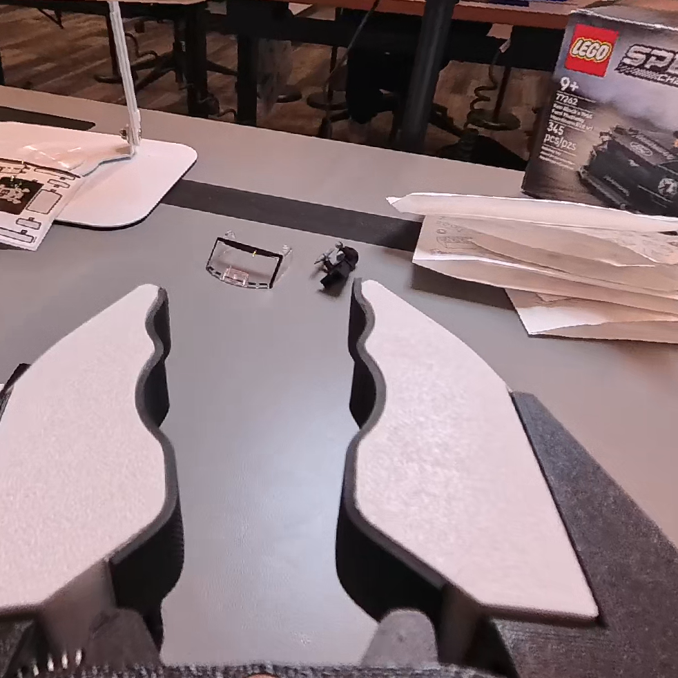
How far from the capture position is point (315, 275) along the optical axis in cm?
36.7

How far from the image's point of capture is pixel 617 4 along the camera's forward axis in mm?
406

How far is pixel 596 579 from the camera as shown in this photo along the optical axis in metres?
0.070

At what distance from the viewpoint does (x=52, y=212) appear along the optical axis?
37.6 centimetres

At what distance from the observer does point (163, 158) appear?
47.8 cm

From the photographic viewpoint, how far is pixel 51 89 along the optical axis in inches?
107.38

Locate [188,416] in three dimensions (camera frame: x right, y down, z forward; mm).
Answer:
(-75, 37, 260)

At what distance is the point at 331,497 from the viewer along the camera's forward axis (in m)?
0.237

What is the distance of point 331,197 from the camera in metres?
0.461

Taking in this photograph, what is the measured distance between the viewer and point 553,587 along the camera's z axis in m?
0.069
